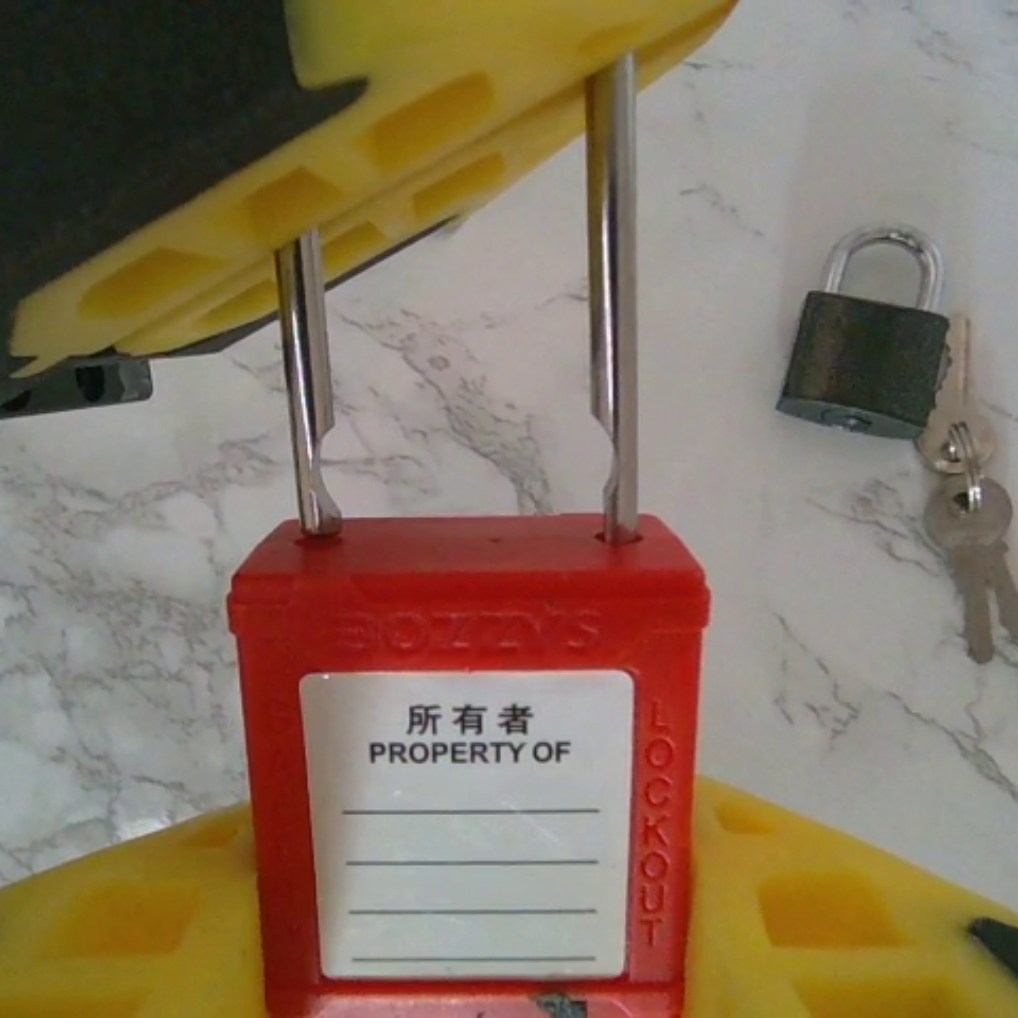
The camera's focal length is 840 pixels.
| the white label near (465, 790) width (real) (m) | 0.026 |
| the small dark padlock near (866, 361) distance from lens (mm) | 186 |
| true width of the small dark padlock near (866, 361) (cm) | 3.2 |
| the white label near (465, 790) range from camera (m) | 0.068 |
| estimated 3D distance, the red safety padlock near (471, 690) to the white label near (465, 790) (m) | 0.009 |
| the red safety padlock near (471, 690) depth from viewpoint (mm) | 67 |
